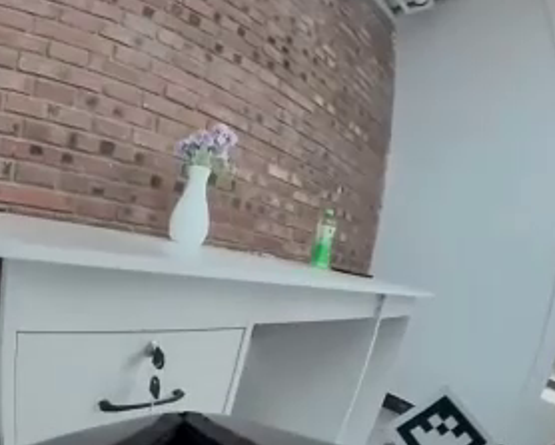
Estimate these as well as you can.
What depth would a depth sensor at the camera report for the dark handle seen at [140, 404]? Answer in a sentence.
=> In camera coordinates, the dark handle seen at [140, 404] has a depth of 0.273 m.
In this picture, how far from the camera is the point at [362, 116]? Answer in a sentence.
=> The range from the camera to the point at [362, 116] is 1.765 m.
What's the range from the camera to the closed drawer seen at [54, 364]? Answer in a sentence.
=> The camera is separated from the closed drawer seen at [54, 364] by 0.211 m.
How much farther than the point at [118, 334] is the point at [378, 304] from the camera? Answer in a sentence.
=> In this image, the point at [378, 304] is behind the point at [118, 334] by roughly 0.533 m.
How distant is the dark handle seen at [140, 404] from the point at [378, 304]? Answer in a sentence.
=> The dark handle seen at [140, 404] lies at a distance from the point at [378, 304] of about 0.669 m.
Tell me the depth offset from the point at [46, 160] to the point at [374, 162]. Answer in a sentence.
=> The depth gap between the point at [46, 160] and the farther point at [374, 162] is 1.281 m.
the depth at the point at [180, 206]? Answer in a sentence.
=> Looking through the camera, the point at [180, 206] is about 0.739 m away.
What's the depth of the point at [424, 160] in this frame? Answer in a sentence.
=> Relative to the camera, the point at [424, 160] sits at a depth of 1.921 m.
